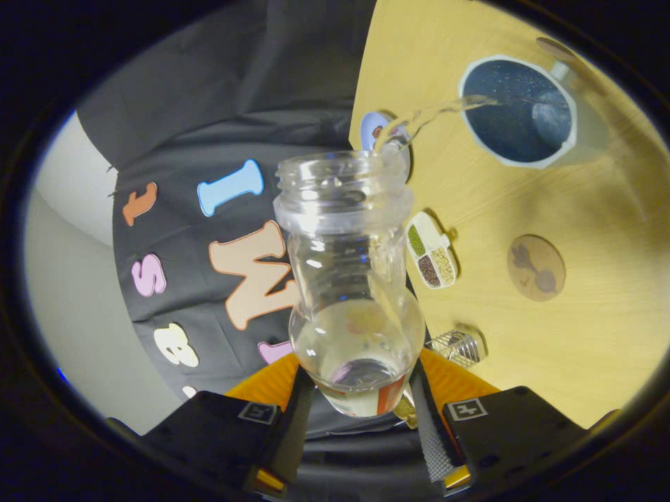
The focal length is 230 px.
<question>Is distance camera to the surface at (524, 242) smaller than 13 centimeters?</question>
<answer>No.</answer>
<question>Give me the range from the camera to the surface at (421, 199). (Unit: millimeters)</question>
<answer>Approx. 378 millimeters.</answer>
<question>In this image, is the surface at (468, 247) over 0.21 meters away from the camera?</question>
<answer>Yes.</answer>
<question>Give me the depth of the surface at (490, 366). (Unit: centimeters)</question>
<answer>Approx. 28.4 centimeters.</answer>
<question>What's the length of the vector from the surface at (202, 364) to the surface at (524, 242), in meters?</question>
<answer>Approx. 1.107 meters.</answer>
